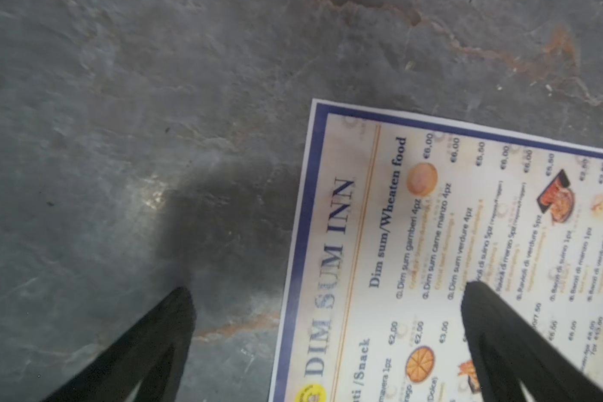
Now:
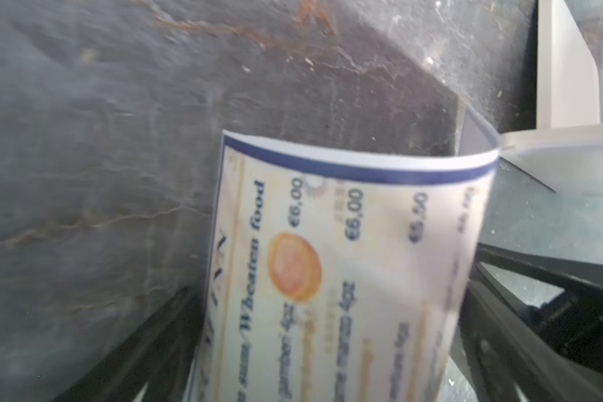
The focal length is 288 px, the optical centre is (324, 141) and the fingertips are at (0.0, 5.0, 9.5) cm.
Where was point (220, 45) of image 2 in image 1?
[485, 67]
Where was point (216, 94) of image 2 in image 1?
[475, 104]
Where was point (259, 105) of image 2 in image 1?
[501, 118]
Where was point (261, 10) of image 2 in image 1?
[520, 41]
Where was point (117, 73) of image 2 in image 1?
[420, 79]
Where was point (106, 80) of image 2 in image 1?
[414, 84]
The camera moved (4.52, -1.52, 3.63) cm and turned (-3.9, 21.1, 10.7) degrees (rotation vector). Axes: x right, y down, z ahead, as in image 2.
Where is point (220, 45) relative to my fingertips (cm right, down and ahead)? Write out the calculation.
Same point in image 1: (485, 67)
Lens distortion: small
With the camera's turn undone = (485, 67) rotated by (3.9, -21.1, -10.7) degrees = (351, 38)
Parallax in x = 351 - 220 = 131 px
Pixels from centre = 351 - 324 = 27 px
Depth = (focal length * move right - pixels from centre * move ahead) / parallax = (288 * 4.52 - 27 * 3.63) / 131 = (1301.76 - 98.01) / 131 = 1203.75 / 131 = 9.2 cm
Right of the camera: about -3.3 cm
Down from the camera: about -2.9 cm
Offset = (right, down, depth) - fingertips = (-3.3, -2.9, 9.2) - (0.0, 5.0, 9.5) = (-3.3, -7.9, -0.3) cm
Between the fingers? no
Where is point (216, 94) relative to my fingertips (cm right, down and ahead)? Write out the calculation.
Same point in image 1: (475, 104)
Lens distortion: small
With the camera's turn undone = (475, 104) rotated by (3.9, -21.1, -10.7) degrees = (349, 73)
Parallax in x = 349 - 216 = 133 px
Pixels from centre = 349 - 324 = 25 px
Depth = (focal length * move right - pixels from centre * move ahead) / parallax = (288 * 4.52 - 25 * 3.63) / 133 = (1301.76 - 90.75) / 133 = 1211.01 / 133 = 9.1 cm
Right of the camera = (x - centre x) * depth / focal length = (216 - 324) * 9.1 / 288 = -3.4 cm
Down from the camera = (y - centre y) * depth / focal length = (94 - 141) * 9.1 / 288 = -1.5 cm
Offset = (right, down, depth) - fingertips = (-3.4, -1.5, 9.1) - (0.0, 5.0, 9.5) = (-3.4, -6.5, -0.4) cm
Between the fingers? no
